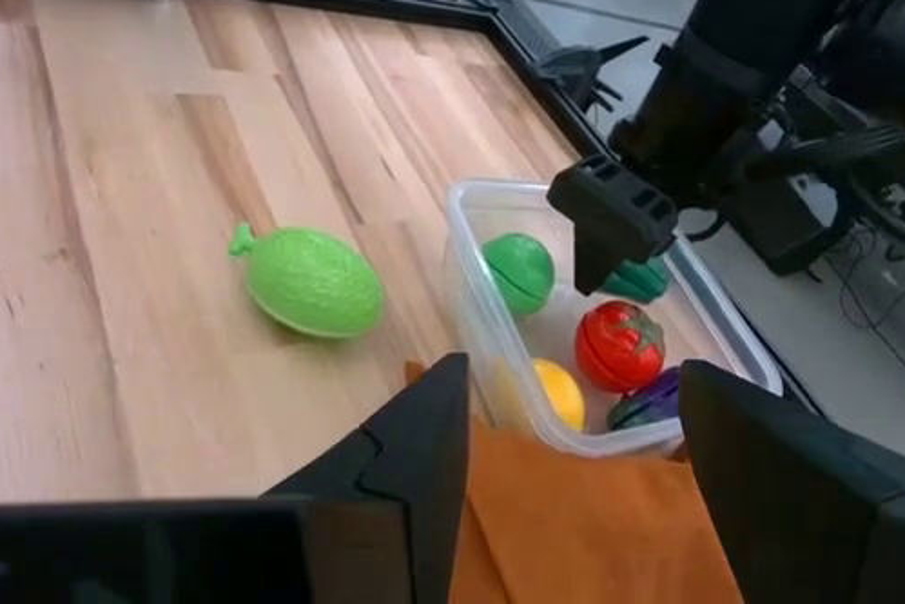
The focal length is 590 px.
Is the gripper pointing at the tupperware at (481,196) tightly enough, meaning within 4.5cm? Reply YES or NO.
YES
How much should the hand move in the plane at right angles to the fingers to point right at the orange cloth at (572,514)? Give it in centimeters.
1.3cm to the right, 11.6cm down
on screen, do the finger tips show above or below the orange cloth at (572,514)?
above
